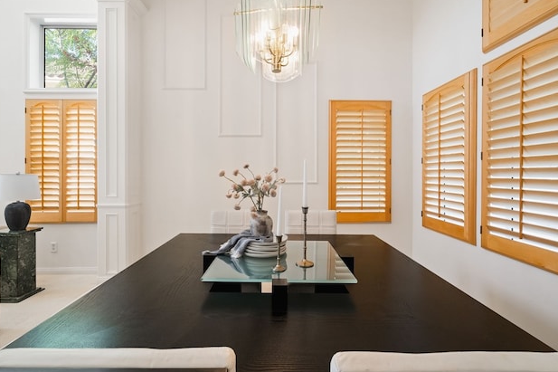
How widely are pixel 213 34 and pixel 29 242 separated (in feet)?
9.21

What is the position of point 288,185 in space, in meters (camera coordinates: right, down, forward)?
(0.10, -0.01, 3.98)

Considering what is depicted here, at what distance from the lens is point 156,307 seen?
1249 millimetres

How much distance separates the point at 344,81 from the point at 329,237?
2.07 m

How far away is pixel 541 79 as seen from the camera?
1946 millimetres

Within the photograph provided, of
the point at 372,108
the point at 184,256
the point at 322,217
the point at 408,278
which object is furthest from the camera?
the point at 372,108

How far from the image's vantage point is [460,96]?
2.82 m

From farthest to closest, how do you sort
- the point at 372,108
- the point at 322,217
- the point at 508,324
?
the point at 372,108
the point at 322,217
the point at 508,324

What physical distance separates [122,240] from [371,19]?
3569 millimetres

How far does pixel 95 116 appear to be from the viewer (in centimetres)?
408

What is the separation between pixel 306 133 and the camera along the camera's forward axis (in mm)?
3960

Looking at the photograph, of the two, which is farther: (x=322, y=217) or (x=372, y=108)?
(x=372, y=108)

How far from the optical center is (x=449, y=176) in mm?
3009

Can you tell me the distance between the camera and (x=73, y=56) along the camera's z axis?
434 cm

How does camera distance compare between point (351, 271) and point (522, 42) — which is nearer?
point (351, 271)

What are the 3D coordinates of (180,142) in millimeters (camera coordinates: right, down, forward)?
(-1085, -479, 3959)

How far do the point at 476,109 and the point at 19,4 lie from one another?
4.88m

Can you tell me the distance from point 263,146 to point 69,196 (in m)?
2.29

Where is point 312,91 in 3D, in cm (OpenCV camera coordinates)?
(37, -104, 394)

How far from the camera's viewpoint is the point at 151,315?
1171 mm

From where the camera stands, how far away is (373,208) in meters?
3.96

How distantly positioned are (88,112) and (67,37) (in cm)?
106
